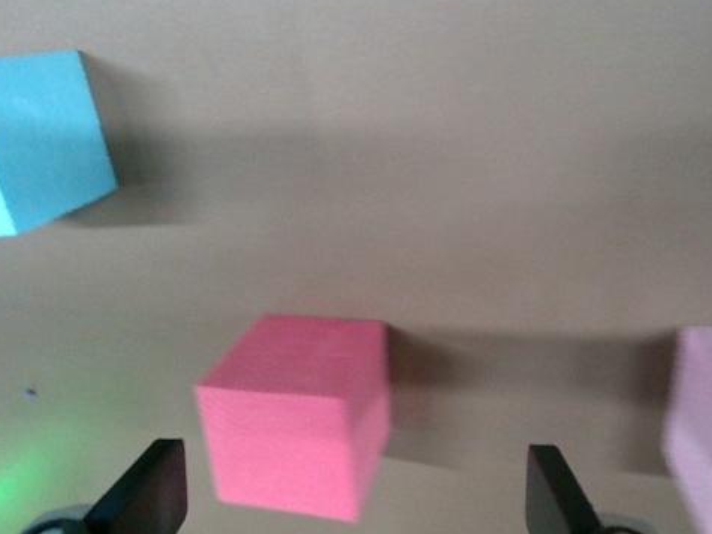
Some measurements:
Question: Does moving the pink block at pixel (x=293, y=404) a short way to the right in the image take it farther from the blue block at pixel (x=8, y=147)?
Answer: Yes.

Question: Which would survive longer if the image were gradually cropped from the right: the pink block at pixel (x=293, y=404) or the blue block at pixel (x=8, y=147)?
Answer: The blue block.

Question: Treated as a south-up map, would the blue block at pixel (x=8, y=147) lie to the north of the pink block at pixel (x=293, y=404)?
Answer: No.

